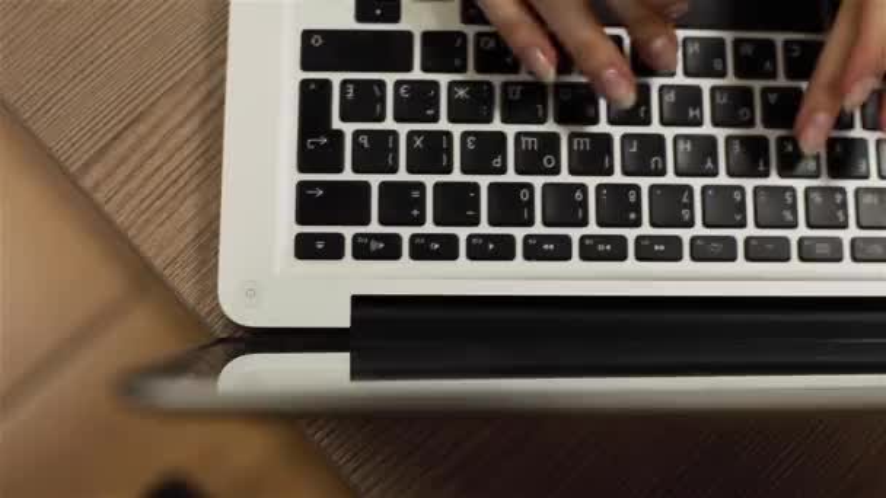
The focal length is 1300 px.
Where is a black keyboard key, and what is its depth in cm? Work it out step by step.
Position in the image: (357, 51)
Endpoints: (302, 50), (411, 51)
Apparent size = √((411 − 302)² + (51 − 50)²) = 109 px
True size ≈ 4.0 cm
Depth = focal length × true size ÷ apparent size = 1300 × 4.0 ÷ 109 = 47.7 cm
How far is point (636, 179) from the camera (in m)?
0.47
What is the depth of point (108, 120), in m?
0.50
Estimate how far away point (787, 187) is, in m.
0.48
